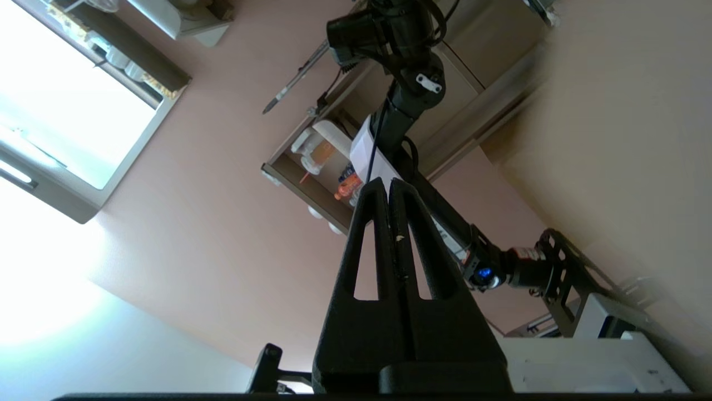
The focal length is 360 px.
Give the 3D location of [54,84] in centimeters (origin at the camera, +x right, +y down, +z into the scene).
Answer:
(-116.3, -44.2, 135.9)

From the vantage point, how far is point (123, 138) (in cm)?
144.6

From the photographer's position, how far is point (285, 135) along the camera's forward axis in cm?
139.0

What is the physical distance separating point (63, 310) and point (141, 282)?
0.382 metres

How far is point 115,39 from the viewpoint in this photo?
119.9 cm

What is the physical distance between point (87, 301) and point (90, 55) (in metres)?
1.197

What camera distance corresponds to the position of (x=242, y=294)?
68.64 inches

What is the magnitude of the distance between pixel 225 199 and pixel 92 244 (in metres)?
0.728

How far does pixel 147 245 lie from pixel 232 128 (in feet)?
2.420

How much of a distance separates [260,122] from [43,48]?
2.716 feet

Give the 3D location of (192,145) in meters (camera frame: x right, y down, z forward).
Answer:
(-0.664, -0.222, 1.435)

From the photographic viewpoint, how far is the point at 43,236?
166.2 centimetres

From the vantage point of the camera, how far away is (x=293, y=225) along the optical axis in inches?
61.53

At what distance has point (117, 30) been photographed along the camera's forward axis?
120.9 centimetres

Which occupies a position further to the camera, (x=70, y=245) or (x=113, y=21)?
(x=70, y=245)

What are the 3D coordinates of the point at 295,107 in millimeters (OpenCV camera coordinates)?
(-232, -348, 1340)

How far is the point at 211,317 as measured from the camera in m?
1.811

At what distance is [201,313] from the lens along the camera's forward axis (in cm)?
180.3

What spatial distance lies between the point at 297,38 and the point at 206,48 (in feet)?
1.099
